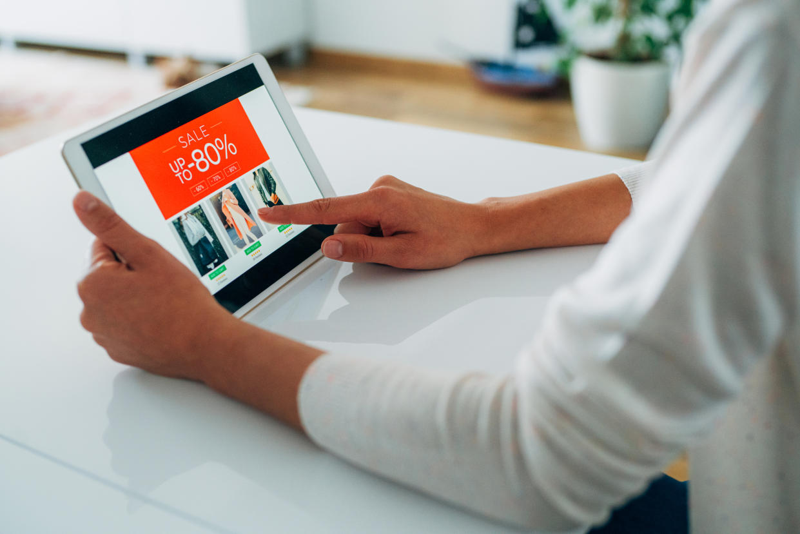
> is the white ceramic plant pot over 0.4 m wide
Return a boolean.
false
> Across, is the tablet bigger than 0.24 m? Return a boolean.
false
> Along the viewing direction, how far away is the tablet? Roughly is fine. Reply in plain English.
0.8 m, roughly.
